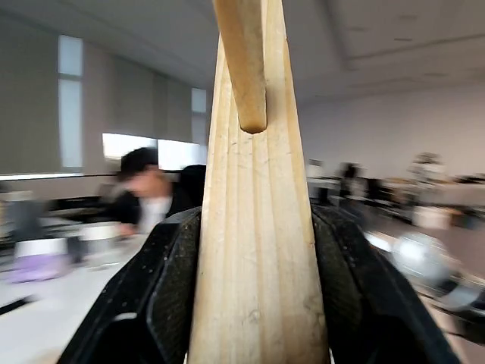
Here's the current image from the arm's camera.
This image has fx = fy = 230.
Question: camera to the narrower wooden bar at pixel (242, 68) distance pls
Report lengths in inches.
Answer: Somewhere near 2.7 in.

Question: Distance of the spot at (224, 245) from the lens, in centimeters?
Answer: Around 7.4 cm.

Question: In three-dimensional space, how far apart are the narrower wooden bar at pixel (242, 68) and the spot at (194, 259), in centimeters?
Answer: Somewhere around 6.1 cm.

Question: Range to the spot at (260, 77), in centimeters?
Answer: It's about 7.2 cm away.

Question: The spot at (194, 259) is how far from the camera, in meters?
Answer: Estimated at 0.074 m.

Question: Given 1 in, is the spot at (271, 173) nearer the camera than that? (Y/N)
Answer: N

